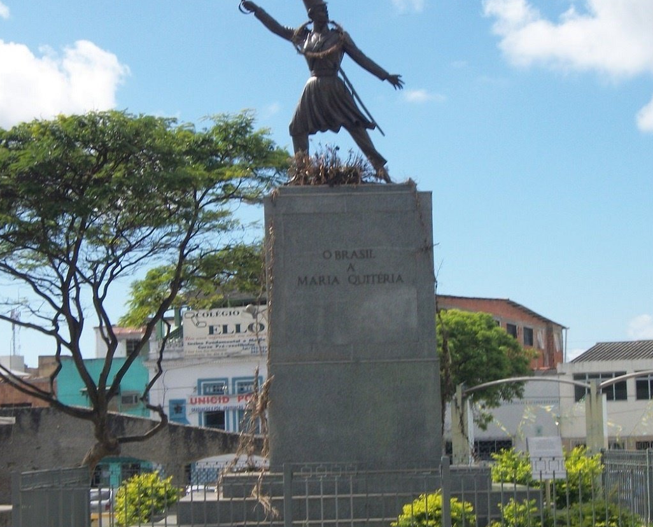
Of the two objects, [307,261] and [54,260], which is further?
[54,260]

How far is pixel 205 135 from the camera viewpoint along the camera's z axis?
2250cm

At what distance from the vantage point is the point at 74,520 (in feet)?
38.9

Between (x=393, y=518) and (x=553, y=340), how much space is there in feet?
216

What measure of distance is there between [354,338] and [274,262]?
4.06ft

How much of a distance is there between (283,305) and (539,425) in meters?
46.2

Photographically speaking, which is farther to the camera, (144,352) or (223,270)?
(144,352)

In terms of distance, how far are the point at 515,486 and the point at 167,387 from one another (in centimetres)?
4309

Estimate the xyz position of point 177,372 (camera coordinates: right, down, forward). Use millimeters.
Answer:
(-6822, 4962, 53491)

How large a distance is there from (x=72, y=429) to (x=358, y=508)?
33.3m

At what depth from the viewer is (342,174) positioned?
13.5 m

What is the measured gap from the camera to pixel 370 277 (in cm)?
1312

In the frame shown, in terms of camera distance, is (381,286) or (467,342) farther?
(467,342)

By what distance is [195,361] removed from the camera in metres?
53.0

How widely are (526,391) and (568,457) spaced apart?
45914mm

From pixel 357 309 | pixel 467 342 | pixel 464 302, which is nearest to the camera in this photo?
pixel 357 309

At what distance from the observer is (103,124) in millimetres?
21505

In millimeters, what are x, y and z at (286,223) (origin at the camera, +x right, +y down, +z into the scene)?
(-456, -450, 13218)

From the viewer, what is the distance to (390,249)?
43.3ft

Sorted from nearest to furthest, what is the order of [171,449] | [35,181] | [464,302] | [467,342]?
[35,181] < [171,449] < [467,342] < [464,302]

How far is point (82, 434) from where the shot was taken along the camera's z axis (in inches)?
1724

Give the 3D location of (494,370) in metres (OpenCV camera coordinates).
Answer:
(7.21, 4.60, 49.90)

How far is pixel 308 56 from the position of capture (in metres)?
14.3
